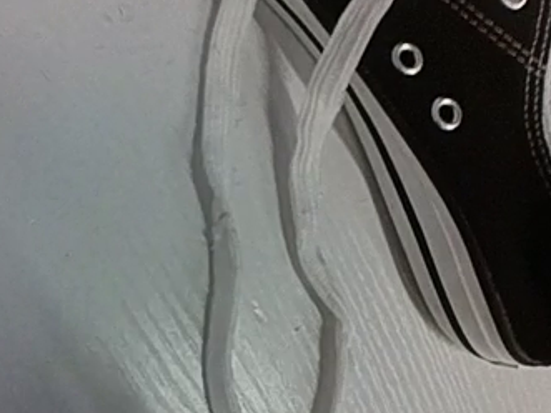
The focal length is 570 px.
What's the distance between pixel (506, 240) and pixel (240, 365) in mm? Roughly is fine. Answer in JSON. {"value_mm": 81}
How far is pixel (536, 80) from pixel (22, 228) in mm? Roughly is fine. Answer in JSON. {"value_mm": 145}
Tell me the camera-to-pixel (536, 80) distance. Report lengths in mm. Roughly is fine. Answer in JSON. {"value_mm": 148}
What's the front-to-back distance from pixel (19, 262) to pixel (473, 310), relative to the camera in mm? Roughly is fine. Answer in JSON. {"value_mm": 22}
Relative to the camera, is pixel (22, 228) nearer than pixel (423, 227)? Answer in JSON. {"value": true}
